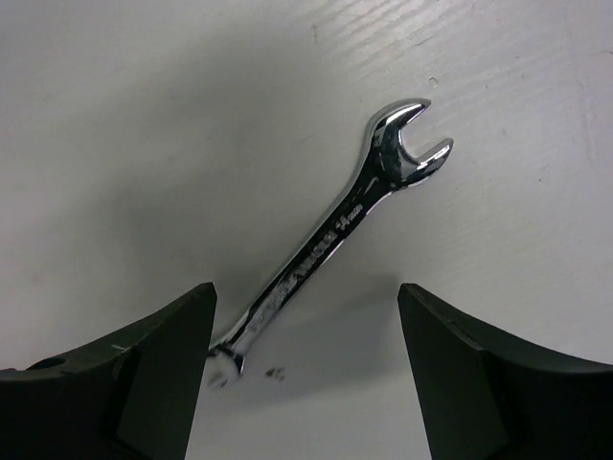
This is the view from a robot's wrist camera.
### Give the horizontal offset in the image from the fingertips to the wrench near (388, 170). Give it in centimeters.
Right by 3 centimeters

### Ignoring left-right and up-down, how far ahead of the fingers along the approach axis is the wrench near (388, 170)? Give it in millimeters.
About 25 millimeters

